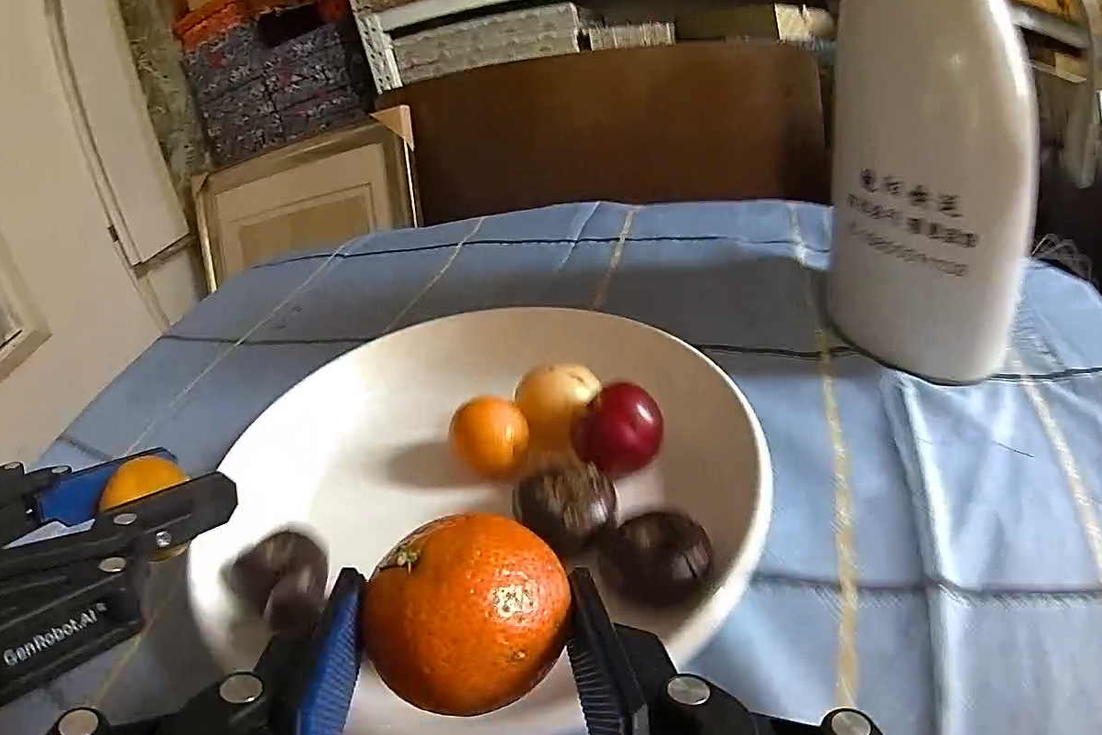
To get to the plate at [349, 458] in this view, which way must the tall white thermos jug at [903, 310] slide, left or right? Left.
Consider the plate at [349, 458]. Is the dark fruit at [654, 558] to its right or its left in the image? Right.
In the photo, is the tall white thermos jug at [903, 310] right or left of the small red fruit at [618, 430]? Right.
Does the plate at [349, 458] lie farther from the camera than the dark fruit at [654, 558], or closer to it? Farther.
Would you say the small red fruit at [618, 430] is wider than 60 mm? True or false? False.
Does the small red fruit at [618, 430] need to move down or up in the image so that it reaches the dark fruit at [654, 558]? Down.
Which vertical direction in the frame gets the tall white thermos jug at [903, 310] over to the small red fruit at [618, 430]? Down.
